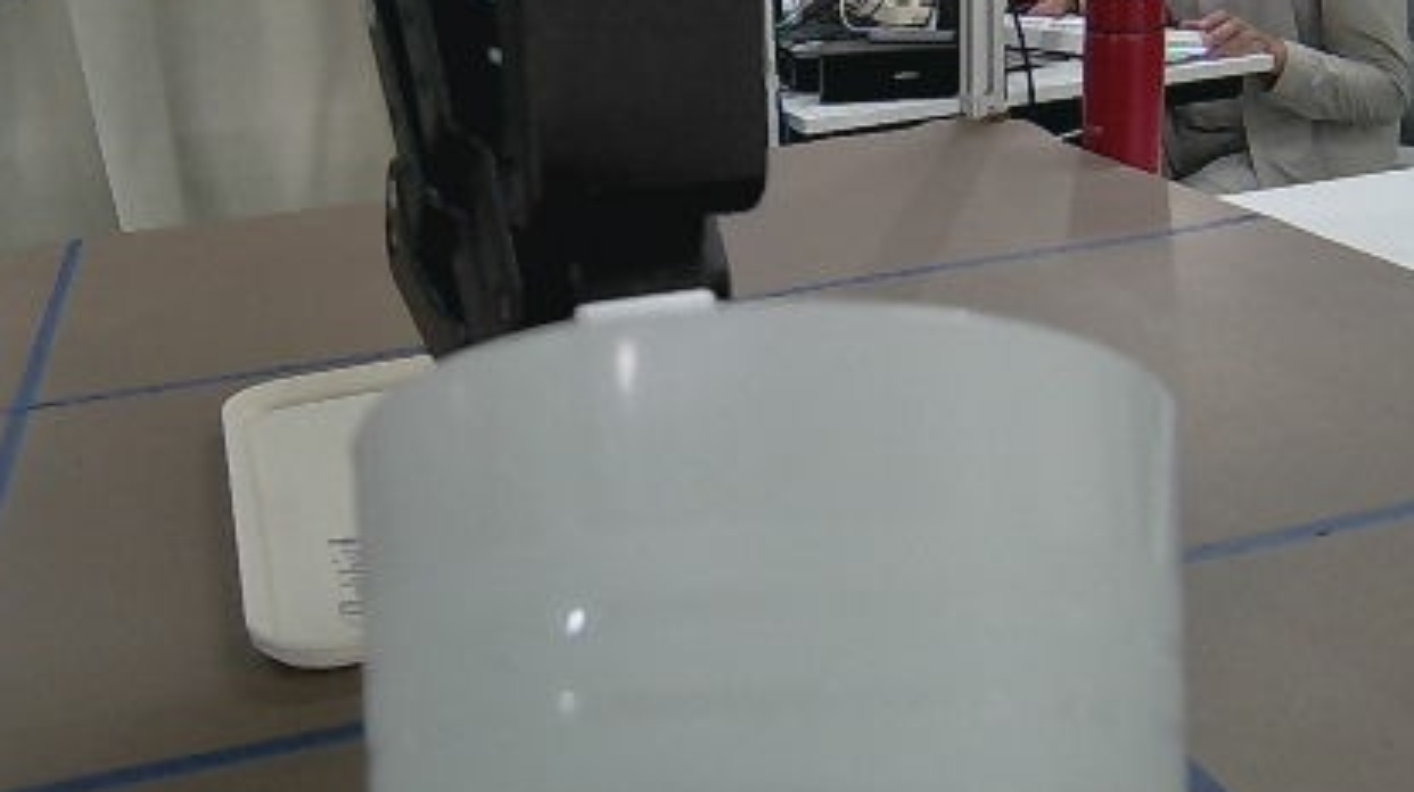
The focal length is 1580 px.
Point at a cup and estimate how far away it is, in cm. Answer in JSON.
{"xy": [780, 769], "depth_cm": 13.4}
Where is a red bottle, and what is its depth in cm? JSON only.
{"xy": [1121, 52], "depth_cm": 127.0}
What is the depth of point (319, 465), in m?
0.767
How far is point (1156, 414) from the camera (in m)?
0.146
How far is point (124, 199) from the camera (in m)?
1.796
